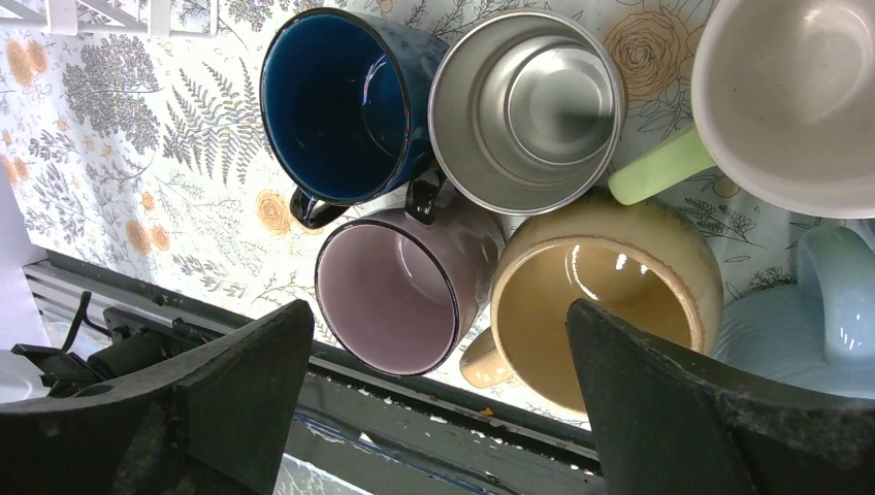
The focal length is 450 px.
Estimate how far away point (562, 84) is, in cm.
23.8
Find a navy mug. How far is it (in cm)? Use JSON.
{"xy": [351, 62], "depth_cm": 25.6}
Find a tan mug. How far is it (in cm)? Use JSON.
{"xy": [633, 278], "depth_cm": 24.7}
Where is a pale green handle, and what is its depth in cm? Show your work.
Location: (679, 159)
Edge pixels: (649, 152), (668, 187)
Apparent span = √((668 - 649)² + (187 - 152)²) = 40 px
Physical span ≈ 1.4 cm
Distance from the camera = focal length · physical span / apparent span = 450 · 1.4 / 40 = 15.8 cm
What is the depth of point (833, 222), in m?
0.206
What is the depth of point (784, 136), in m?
0.200
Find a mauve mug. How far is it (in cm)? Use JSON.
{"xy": [406, 270], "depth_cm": 30.5}
